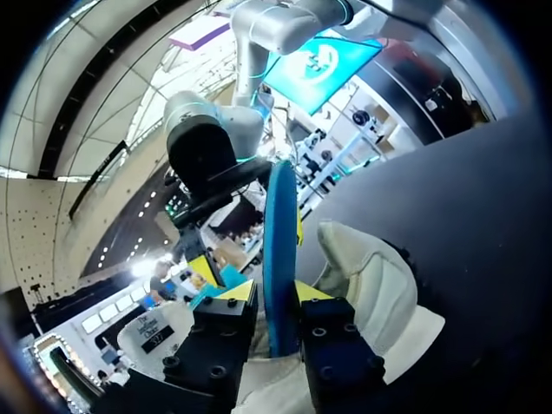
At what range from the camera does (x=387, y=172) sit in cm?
42.9

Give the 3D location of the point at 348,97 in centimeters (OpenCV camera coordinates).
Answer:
(136.3, -206.3, 282.0)

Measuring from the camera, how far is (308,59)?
3.649 feet

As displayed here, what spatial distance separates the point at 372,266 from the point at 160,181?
6.87 meters

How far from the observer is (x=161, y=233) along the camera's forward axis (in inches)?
234.77

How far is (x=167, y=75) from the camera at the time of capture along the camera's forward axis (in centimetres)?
363.1

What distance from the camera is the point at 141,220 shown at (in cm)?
572.4

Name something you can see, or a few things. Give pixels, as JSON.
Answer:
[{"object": "insole", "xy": [279, 241]}]

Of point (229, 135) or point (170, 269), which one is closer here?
point (229, 135)

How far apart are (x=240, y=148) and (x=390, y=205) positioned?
317 millimetres

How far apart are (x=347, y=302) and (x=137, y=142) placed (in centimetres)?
715.0

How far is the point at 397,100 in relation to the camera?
49.44 inches

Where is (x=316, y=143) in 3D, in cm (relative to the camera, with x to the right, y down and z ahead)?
(69.9, -109.9, 300.0)

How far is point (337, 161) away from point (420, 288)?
2.44 m

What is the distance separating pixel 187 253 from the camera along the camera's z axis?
0.548ft

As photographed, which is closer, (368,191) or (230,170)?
(230,170)

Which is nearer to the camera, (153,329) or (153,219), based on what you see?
(153,329)

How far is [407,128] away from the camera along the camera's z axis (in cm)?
136.8
